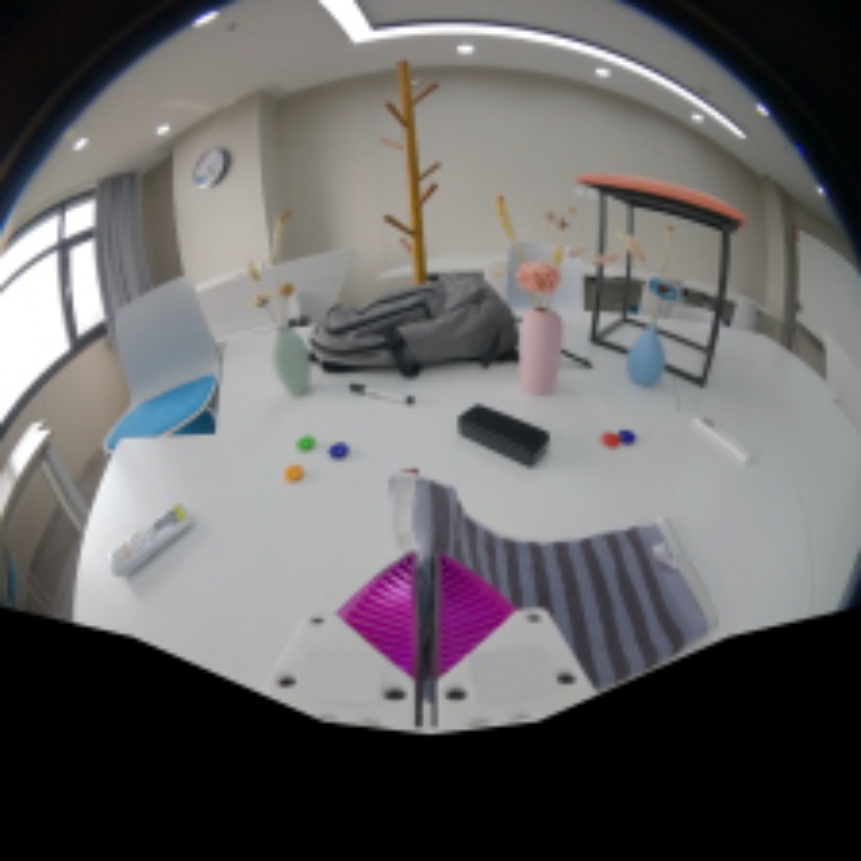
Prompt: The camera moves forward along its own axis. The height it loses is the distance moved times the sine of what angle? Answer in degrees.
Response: 35

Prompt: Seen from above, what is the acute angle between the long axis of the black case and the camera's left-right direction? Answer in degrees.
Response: 43

